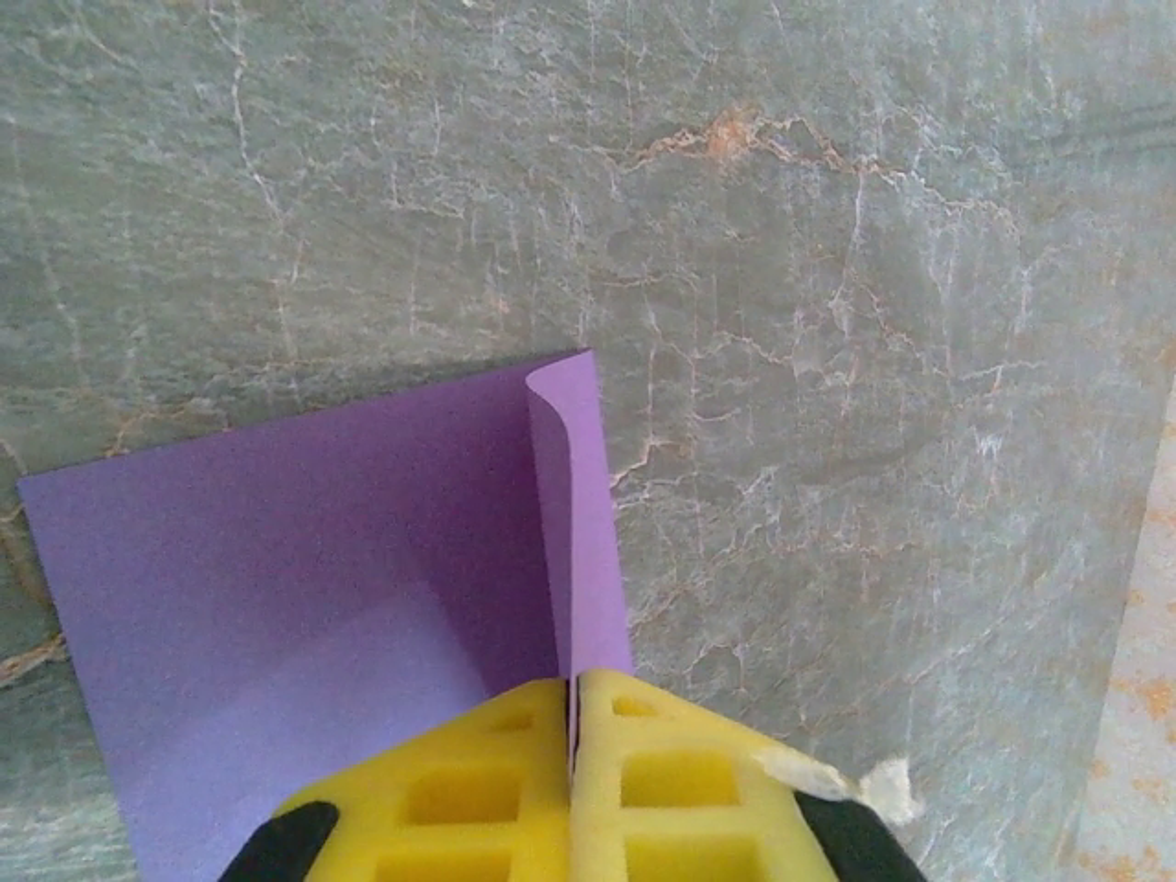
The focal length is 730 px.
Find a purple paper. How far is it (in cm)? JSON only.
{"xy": [287, 596], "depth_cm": 10.7}
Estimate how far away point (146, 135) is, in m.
0.090
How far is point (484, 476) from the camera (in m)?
0.129
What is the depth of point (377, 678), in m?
0.119
